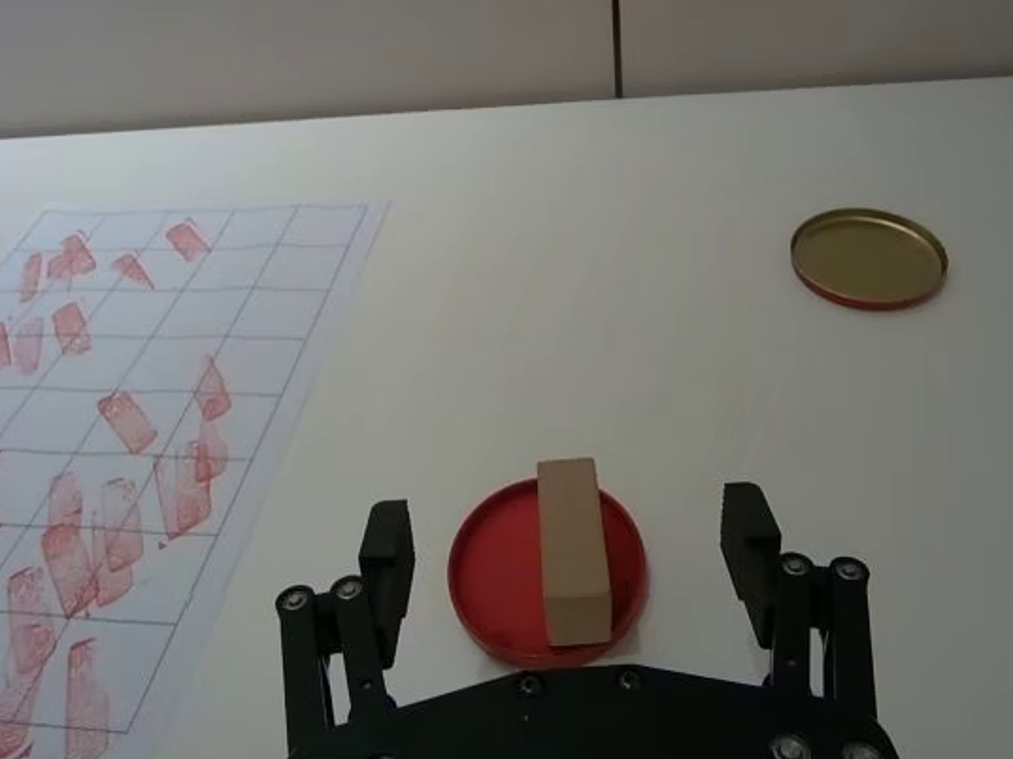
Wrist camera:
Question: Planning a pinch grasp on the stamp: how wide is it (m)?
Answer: Edge to edge, the stamp spans 0.019 metres.

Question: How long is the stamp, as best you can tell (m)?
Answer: The overall length of the stamp works out to 0.054 metres.

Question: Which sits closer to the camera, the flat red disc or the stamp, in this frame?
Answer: Out of the flat red disc and the stamp, closest to the camera is the stamp.

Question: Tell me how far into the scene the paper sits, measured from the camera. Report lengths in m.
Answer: The image puts the paper at a depth of 0.345 metres.

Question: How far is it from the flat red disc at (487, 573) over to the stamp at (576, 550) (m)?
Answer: As the crow flies, the flat red disc to the stamp is 0.046 metres.

